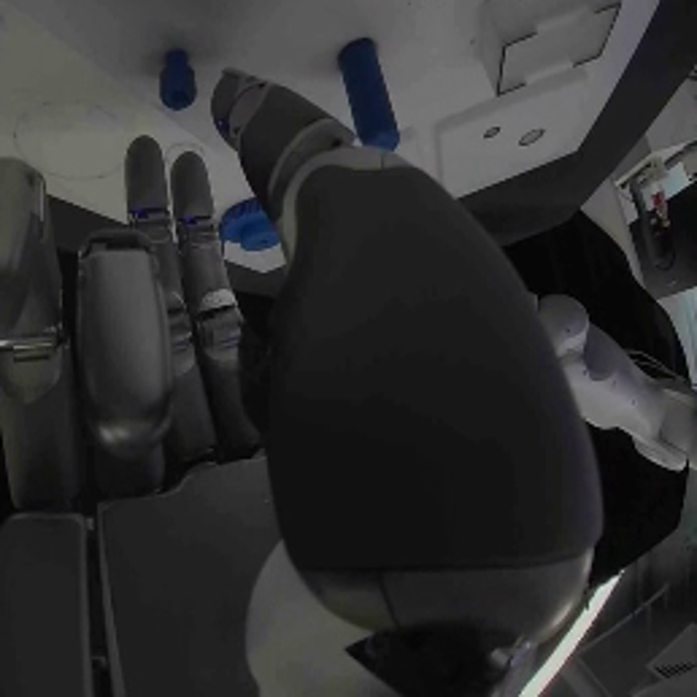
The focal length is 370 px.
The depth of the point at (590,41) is 14.3 centimeters.
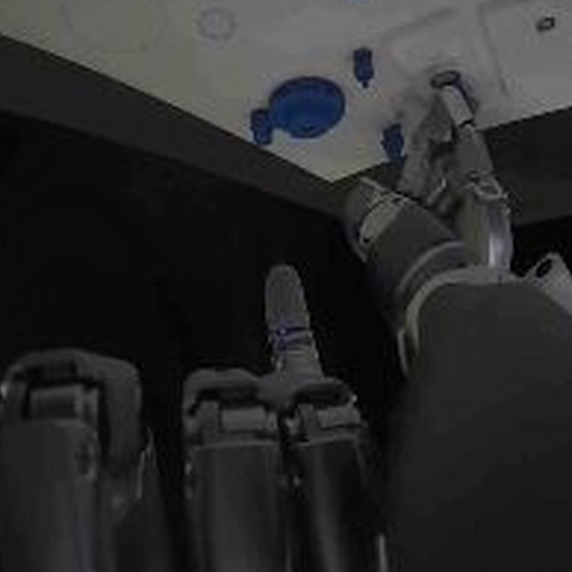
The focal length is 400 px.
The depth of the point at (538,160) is 43.9 centimeters.
